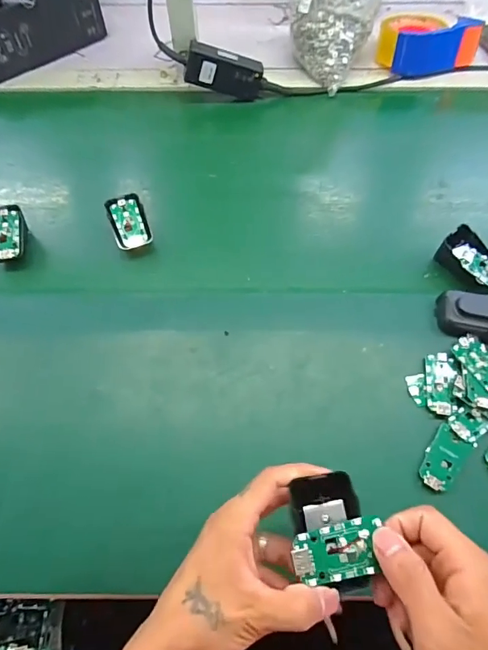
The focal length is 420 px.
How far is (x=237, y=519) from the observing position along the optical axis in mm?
273

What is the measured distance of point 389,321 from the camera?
1.573 ft

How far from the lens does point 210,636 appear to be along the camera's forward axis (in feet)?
0.79

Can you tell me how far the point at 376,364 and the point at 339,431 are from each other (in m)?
0.09

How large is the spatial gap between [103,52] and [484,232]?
69.7 centimetres

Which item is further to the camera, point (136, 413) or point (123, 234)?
point (123, 234)

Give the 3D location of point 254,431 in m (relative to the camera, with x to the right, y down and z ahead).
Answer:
(0.010, 0.106, 0.420)

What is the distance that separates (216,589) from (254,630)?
0.098 ft

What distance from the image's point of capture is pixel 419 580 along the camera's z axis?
0.793 feet

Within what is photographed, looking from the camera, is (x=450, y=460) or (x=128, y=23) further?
(x=128, y=23)

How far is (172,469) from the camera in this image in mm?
413

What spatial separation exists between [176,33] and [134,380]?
0.53 m

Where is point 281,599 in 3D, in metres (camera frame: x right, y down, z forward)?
(0.022, 0.159, 0.245)

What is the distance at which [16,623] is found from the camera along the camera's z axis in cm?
43.9

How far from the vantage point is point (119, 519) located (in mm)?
397

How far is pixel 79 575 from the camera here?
1.259ft

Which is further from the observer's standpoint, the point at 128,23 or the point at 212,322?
the point at 128,23

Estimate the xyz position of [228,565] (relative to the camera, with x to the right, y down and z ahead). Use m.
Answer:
(-0.009, 0.148, 0.260)

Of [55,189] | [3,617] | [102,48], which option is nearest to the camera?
[3,617]

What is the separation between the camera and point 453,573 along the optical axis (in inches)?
9.56

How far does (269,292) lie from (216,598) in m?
0.33

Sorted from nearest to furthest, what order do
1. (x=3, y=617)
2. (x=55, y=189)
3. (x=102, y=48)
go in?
1. (x=3, y=617)
2. (x=55, y=189)
3. (x=102, y=48)

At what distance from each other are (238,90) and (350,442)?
1.812 ft
